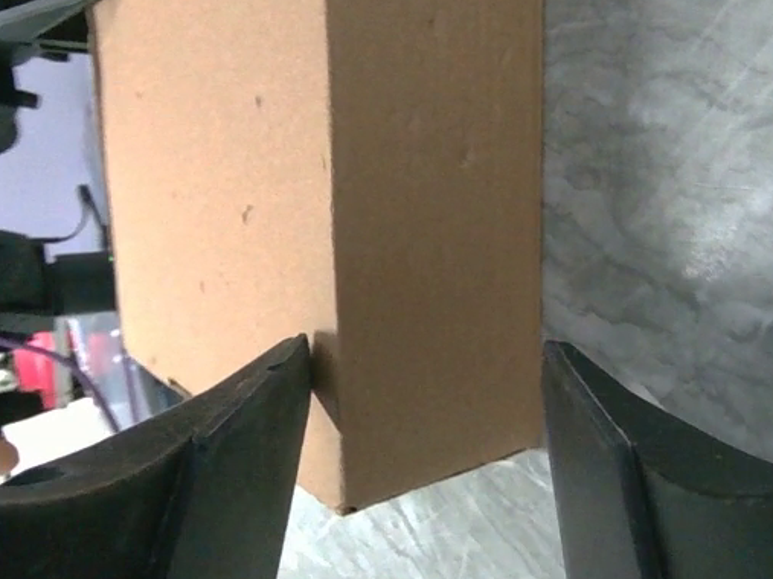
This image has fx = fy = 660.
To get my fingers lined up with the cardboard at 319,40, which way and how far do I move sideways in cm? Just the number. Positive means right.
-2.2
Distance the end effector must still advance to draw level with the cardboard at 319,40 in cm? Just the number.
4.0
